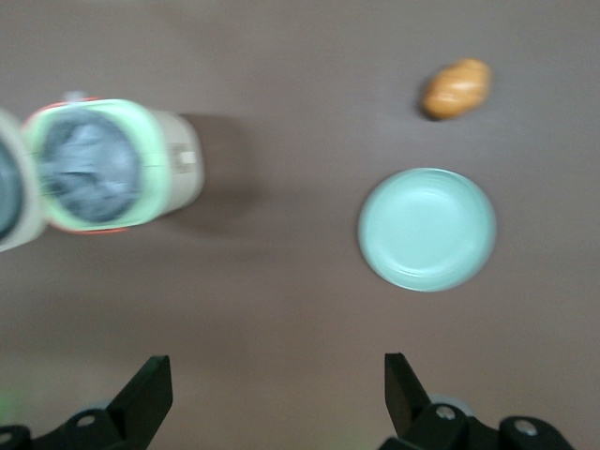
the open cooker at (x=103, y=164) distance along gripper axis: 30.0 centimetres
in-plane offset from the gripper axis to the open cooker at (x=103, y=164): Left 23.9 centimetres; up 9.1 centimetres
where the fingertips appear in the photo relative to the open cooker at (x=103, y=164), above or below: Below
